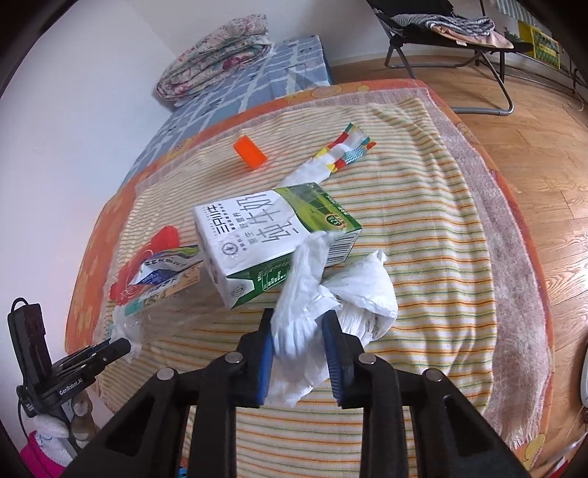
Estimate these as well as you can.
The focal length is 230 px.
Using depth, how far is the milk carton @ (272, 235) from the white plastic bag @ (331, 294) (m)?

My estimate is 0.049m.

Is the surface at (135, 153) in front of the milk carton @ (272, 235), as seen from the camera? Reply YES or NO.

NO

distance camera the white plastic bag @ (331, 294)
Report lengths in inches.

The depth is 4.9in.

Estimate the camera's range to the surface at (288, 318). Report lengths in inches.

The camera is 4.3in from the surface at (288, 318).

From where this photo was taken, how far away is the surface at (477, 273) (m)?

Roughly 0.139m.

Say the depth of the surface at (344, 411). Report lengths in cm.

Close to 13.5cm.

